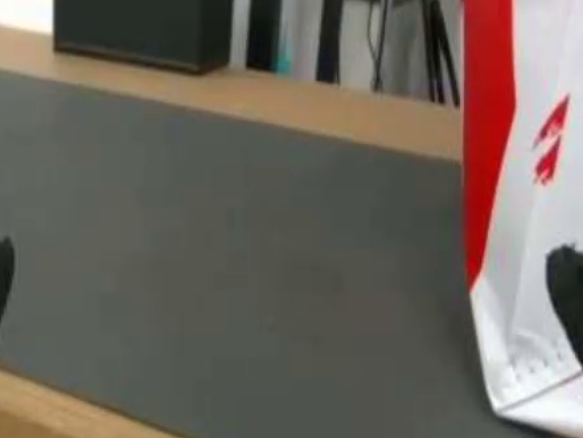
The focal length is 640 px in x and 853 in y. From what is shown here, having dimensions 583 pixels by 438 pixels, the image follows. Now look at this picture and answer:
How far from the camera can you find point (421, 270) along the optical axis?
0.386 metres

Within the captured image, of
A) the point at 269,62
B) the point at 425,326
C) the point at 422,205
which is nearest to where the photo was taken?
the point at 425,326

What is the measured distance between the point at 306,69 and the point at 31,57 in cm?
76.9

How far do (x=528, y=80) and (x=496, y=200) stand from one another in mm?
36

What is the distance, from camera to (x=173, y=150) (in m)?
0.527

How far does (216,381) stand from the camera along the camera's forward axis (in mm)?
273

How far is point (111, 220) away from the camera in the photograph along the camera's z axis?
0.397 m

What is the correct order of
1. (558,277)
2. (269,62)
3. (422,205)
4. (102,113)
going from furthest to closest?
(269,62), (102,113), (422,205), (558,277)

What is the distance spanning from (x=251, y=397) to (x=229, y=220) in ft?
0.533

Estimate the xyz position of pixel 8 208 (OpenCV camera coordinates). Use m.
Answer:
(-0.179, -0.005, 0.393)

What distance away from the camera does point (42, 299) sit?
0.310 meters

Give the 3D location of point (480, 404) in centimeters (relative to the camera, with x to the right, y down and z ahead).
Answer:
(8.1, 6.0, 28.4)

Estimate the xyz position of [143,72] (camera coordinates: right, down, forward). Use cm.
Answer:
(-17.8, -13.2, 76.8)

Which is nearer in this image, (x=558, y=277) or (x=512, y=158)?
(x=558, y=277)

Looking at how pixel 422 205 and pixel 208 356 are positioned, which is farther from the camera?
pixel 422 205

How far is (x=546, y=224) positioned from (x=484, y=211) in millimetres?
25

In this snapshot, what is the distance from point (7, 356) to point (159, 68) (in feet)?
1.820

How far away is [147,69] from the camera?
785 mm

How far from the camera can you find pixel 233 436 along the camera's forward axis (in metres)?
0.247

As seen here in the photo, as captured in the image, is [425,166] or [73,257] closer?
[73,257]

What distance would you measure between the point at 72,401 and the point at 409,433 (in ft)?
0.448

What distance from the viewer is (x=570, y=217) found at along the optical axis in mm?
240

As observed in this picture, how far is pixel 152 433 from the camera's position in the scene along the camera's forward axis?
0.244 meters
